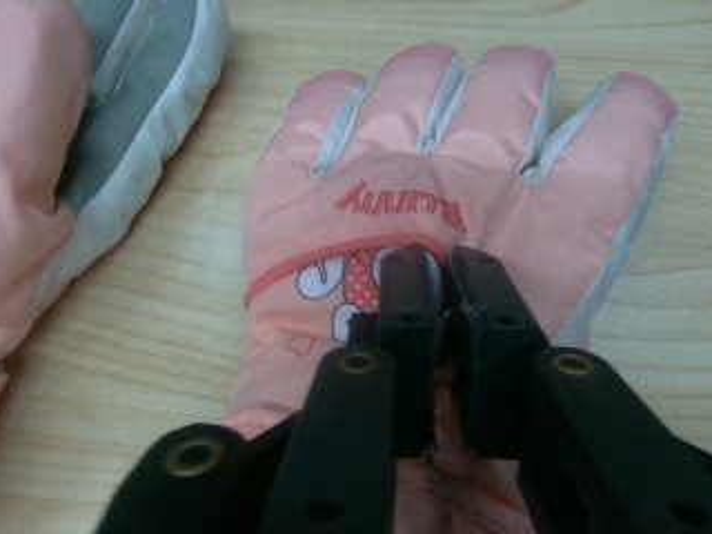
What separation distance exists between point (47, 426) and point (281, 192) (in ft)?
0.31

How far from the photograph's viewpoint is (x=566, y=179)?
0.392 ft

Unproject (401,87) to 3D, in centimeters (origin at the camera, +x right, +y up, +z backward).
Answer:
(1.4, 5.6, -14.9)

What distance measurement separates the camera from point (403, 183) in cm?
12.2

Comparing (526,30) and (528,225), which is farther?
(526,30)

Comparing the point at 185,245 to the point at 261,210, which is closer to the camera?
the point at 261,210

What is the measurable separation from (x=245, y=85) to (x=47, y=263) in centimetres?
9.5

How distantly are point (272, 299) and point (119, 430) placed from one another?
6.6 cm

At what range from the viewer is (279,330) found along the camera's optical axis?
11.5 centimetres

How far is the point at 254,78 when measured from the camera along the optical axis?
0.19 metres

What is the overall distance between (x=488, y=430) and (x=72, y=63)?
14.5 cm

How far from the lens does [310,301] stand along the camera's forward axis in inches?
4.51

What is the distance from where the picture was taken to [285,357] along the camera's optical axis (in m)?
0.11

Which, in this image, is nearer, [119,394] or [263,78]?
[119,394]

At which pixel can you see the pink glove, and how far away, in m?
[450,176], 0.123 m

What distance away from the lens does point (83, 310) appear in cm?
15.9

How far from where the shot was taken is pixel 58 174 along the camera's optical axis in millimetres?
141

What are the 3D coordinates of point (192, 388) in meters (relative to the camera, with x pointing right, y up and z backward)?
(-0.048, -0.036, -0.145)
